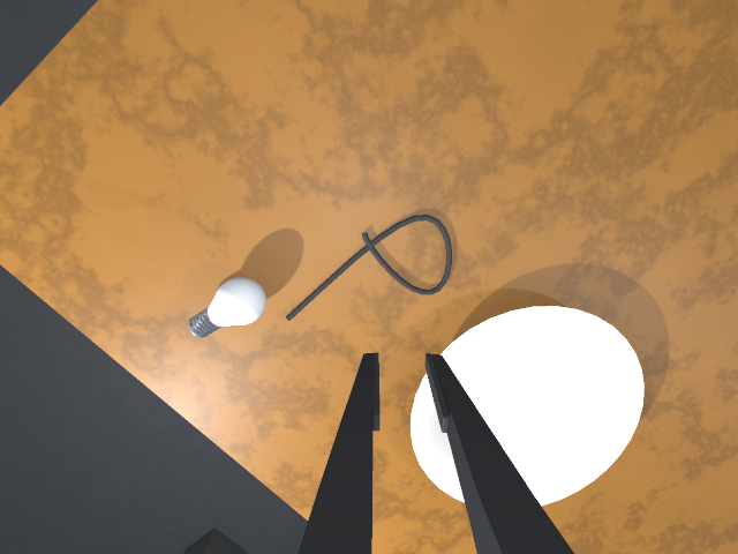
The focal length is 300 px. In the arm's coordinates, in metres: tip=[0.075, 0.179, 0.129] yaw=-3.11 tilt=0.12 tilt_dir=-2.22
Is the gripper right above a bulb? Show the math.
Bulb: pixel (230, 307)
Spot straight below the gripper: (375, 274)
Error right in the image ≈ -0.094 m
Error up in the image ≈ -0.014 m
Image right, in the arm's axes = (cos(yaw), sin(yaw)) = (cos(-3.11), sin(-3.11)) = (-1.000, -0.032)
Image up, in the arm's axes = (-sin(yaw), cos(yaw)) = (0.032, -1.000)
Move = error right · image right + error up · image up = -0.094 · (-1.000, -0.032) + (-0.014) · (0.032, -1.000) = (0.094, 0.017) m
New position = tip + move = (0.075, 0.179) + (0.094, 0.017) = (0.169, 0.196) m
Length of the move = √(0.094² + 0.017²) = 0.096 m
Lined up (within 0.02 m)? 0.096 ≥ 0.02, so no
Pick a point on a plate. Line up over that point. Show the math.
Plate: pixel (540, 398)
Spot straight below the gripper: (375, 274)
Error right in the image ≈ 0.143 m
Error up in the image ≈ -0.109 m
Image right, in the arm's axes = (cos(yaw), sin(yaw)) = (cos(-3.11), sin(-3.11)) = (-1.000, -0.032)
Image up, in the arm's axes = (-sin(yaw), cos(yaw)) = (0.032, -1.000)
Move = error right · image right + error up · image up = 0.143 · (-1.000, -0.032) + (-0.109) · (0.032, -1.000) = (-0.146, 0.104) m
New position = tip + move = (0.075, 0.179) + (-0.146, 0.104) = (-0.071, 0.283) m
Length of the move = √((-0.146)² + 0.104²) = 0.179 m
Lined up before moving (within 0.02 m)? 0.179 ≥ 0.02, so no
